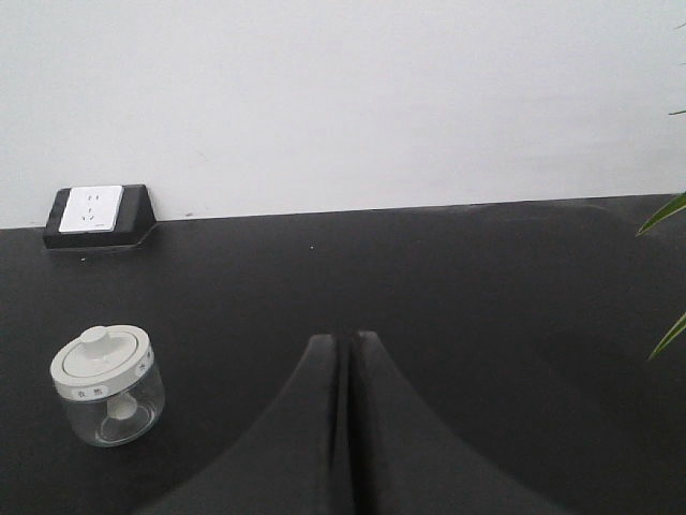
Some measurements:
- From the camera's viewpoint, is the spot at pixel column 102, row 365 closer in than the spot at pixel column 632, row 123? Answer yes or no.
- yes
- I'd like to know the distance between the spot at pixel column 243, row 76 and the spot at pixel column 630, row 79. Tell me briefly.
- Looks like 58.0 cm.
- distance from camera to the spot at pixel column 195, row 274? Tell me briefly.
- Roughly 74.0 cm from the viewpoint.
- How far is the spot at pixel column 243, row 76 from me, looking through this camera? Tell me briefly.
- Around 80.2 cm.
